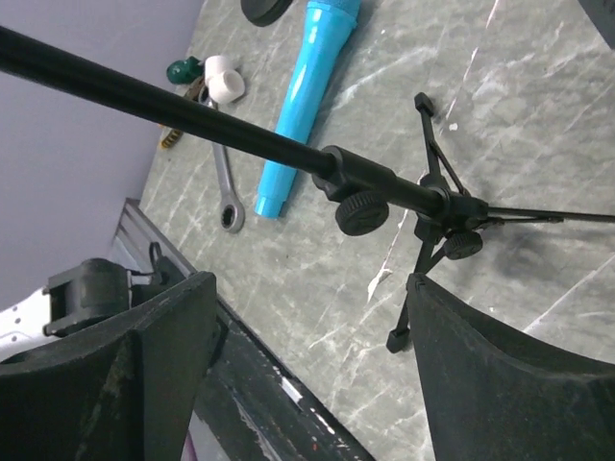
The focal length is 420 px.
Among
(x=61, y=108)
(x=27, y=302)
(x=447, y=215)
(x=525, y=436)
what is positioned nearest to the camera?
(x=525, y=436)

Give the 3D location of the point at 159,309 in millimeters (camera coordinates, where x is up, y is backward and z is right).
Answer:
(-20, -106, -37)

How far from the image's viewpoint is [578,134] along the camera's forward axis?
0.25 meters

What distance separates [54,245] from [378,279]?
0.60 metres

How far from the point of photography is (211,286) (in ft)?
0.48

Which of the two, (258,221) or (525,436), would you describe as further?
(258,221)

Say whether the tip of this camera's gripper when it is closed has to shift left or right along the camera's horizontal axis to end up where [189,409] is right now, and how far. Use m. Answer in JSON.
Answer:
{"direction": "left", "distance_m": 0.036}

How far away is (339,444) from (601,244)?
0.810 ft

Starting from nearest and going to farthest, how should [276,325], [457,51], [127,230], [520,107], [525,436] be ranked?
[525,436] < [520,107] < [457,51] < [276,325] < [127,230]

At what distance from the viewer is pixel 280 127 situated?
40.8 centimetres

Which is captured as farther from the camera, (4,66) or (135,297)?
(135,297)

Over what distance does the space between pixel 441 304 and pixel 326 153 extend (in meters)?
0.09

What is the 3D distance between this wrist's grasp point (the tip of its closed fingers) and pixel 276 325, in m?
0.28

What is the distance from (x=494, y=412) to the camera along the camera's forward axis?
71mm

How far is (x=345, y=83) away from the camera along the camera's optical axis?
1.308ft

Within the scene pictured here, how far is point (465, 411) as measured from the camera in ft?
0.28

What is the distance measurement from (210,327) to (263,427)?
0.31 m

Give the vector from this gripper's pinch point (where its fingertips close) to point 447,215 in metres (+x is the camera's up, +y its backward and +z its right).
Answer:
(0.026, -0.077, 0.076)

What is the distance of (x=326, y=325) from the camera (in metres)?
0.37

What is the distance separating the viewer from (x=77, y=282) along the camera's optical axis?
444 mm

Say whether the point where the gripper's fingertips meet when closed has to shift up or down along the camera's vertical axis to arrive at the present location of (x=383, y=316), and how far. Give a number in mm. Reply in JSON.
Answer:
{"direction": "down", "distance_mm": 50}

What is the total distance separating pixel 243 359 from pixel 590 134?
371 mm

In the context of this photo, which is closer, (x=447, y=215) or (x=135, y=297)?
(x=447, y=215)

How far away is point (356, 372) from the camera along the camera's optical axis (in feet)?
1.12

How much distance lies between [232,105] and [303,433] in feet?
1.30

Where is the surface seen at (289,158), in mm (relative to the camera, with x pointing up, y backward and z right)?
(27, -160, -7)

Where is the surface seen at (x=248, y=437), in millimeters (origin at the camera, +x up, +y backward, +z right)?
(-208, -420, -59)
